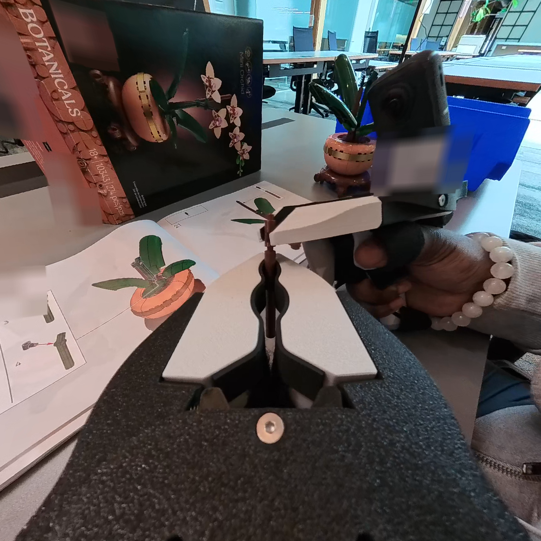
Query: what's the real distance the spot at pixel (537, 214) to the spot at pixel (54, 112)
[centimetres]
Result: Approx. 265.4 centimetres.
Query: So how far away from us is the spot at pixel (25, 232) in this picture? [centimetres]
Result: Approx. 26.9 centimetres.
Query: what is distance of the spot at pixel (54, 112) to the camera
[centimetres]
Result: Approx. 20.2 centimetres.
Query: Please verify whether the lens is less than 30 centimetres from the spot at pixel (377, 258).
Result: Yes.
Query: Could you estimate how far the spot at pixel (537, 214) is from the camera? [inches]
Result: Approx. 66.6 inches.
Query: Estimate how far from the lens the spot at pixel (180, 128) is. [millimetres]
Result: Approx. 282 millimetres.
